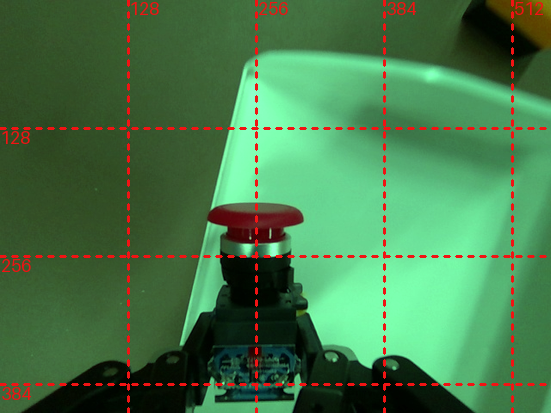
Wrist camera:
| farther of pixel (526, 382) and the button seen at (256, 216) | pixel (526, 382) |
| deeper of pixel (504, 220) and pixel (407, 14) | pixel (407, 14) |
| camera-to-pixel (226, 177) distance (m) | 0.19 |
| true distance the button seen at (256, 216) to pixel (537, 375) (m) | 0.19 |
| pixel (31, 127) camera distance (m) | 0.30 |
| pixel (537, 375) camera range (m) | 0.19 |
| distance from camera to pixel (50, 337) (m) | 0.33 |
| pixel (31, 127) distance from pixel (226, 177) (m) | 0.23 |
